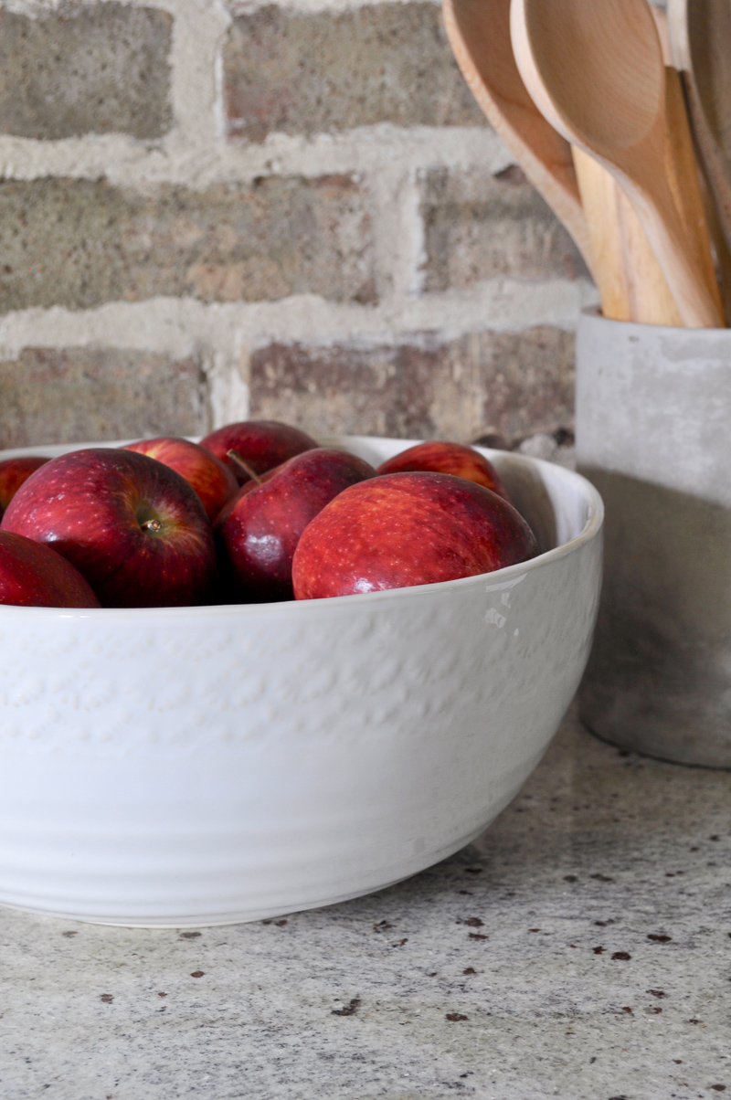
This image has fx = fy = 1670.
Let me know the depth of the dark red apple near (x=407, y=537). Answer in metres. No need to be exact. approx. 0.55 metres
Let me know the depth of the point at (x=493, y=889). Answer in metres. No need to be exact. approx. 0.58 metres
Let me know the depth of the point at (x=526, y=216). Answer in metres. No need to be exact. approx. 0.80 metres
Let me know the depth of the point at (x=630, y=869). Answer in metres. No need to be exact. approx. 0.59 metres
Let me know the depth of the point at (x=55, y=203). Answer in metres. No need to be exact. approx. 0.76 metres
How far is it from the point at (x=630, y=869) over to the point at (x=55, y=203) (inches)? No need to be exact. approx. 16 inches
